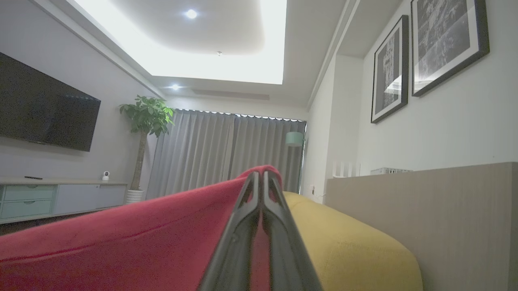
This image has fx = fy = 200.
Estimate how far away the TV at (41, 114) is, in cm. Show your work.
Real span ≈ 70.6 cm
Edges: (36, 142), (50, 76)
Span in pixels = sqrt((50 - 36)^2 + (142 - 76)^2) = 67 px
Depth = focal length * real span / span in pixels = 200 * 70.6 / 67 = 210.7 cm
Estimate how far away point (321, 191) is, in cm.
194.6
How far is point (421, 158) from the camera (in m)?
0.993
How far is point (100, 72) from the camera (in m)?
2.680
